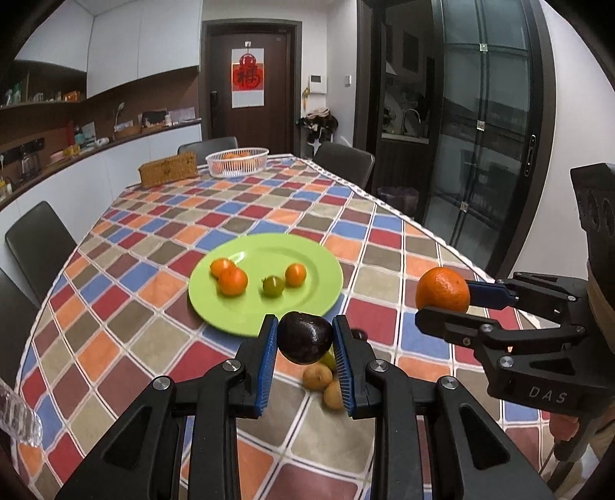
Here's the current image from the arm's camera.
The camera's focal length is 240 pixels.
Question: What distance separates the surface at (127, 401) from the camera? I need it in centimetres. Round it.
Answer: 17

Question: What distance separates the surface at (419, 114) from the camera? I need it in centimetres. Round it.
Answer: 234

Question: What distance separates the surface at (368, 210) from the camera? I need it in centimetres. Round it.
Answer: 57

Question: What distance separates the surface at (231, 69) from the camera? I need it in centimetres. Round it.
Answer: 166

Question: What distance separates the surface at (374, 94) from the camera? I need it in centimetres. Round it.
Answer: 157

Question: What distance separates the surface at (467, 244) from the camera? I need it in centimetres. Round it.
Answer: 118

